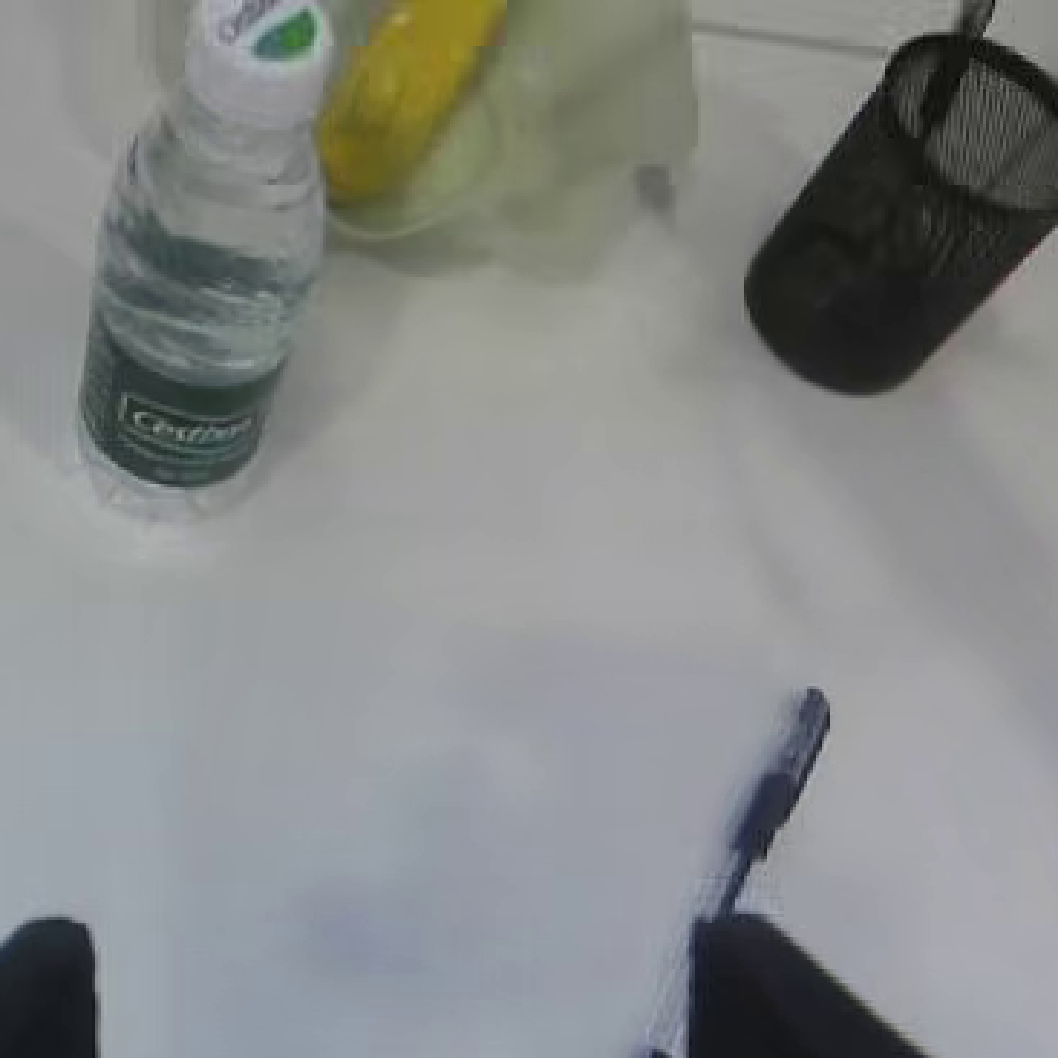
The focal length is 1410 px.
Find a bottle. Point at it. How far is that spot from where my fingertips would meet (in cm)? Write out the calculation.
Where the fingertips would meet: at (396, 1018), depth ≈ 12.0 cm
Bottle: at (211, 229), depth ≈ 34.8 cm
Ahead = object depth - fingertip depth = 34.8 - 12.0 = 22.8 cm
Right of the fingertips ≈ -4.1 cm
Down from the fingertips ≈ -13.4 cm
Distance = √(ahead² + right² + down²) = √(22.8² + (-4.1)² + (-13.4)²) = 26.8 cm
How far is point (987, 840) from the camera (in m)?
0.485
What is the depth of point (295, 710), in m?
0.438
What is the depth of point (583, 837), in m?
0.446
